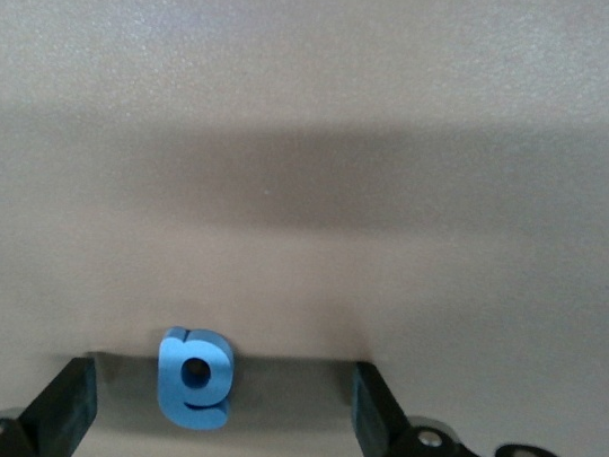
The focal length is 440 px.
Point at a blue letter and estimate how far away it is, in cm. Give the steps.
Location: (192, 397)
Edge pixels: (158, 378), (231, 378)
Size in pixels = 231 - 158 = 73 px
True size: about 2.4 cm
Distance from the camera = focal length * true size / size in pixels = 440 * 2.4 / 73 = 14.5 cm
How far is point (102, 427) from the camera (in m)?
0.153
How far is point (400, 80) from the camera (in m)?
0.121
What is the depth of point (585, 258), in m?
0.131
